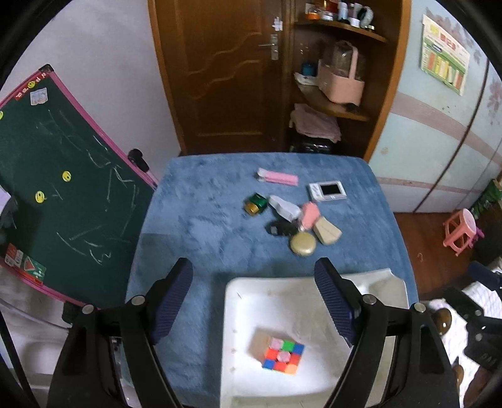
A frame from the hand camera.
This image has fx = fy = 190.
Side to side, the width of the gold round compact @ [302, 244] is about 2.1 inches.
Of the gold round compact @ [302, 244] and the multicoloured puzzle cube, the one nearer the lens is the multicoloured puzzle cube.
